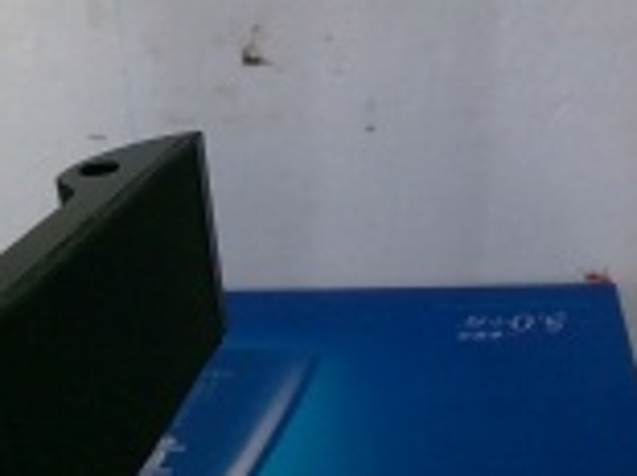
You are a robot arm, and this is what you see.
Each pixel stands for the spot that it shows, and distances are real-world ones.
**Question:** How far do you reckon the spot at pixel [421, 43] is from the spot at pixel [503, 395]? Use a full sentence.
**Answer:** The distance of the spot at pixel [421, 43] from the spot at pixel [503, 395] is about 11.4 cm.

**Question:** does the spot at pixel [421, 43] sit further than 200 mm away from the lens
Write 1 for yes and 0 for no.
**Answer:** 1

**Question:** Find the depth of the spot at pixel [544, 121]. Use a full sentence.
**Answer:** The spot at pixel [544, 121] has a depth from the camera of 28.4 cm.

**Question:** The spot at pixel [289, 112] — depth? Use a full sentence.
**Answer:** The camera sees the spot at pixel [289, 112] at a depth of 30.0 cm.

